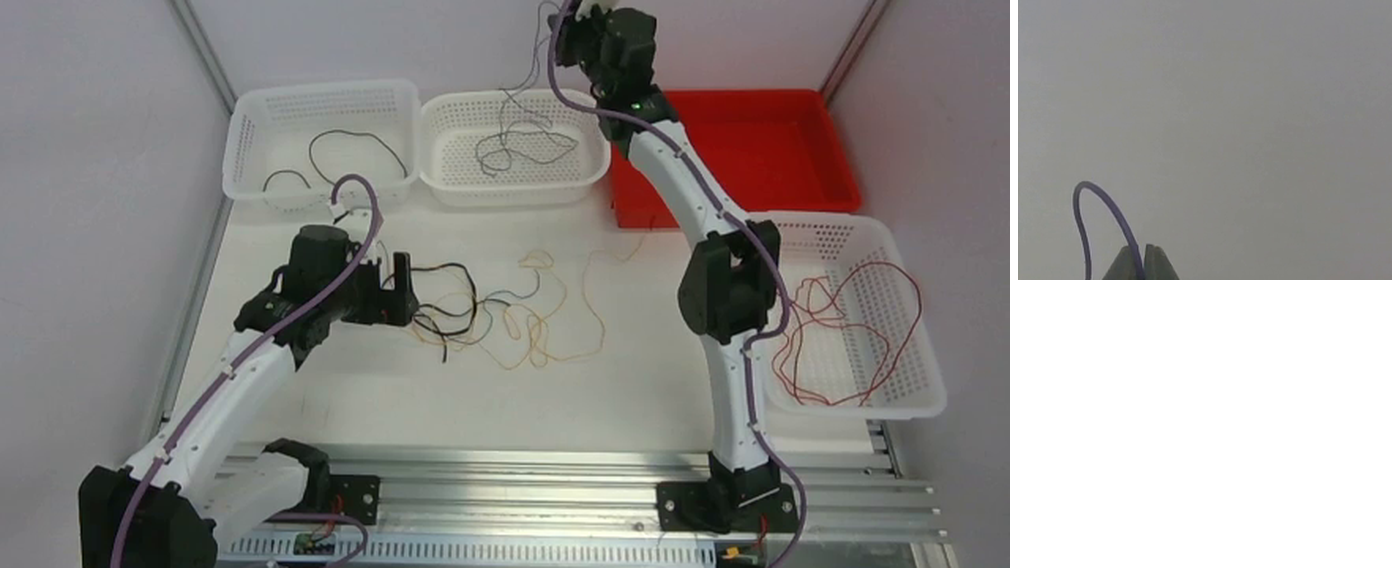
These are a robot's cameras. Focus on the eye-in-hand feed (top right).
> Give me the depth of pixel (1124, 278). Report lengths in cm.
Its depth is about 11.4 centimeters.
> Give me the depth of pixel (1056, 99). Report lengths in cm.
Its depth is about 34.2 centimeters.
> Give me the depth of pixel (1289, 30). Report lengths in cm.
Its depth is about 26.3 centimeters.
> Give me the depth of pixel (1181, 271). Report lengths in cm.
Its depth is about 38.6 centimeters.
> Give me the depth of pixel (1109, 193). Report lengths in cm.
Its depth is about 37.0 centimeters.
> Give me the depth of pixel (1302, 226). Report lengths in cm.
Its depth is about 32.0 centimeters.
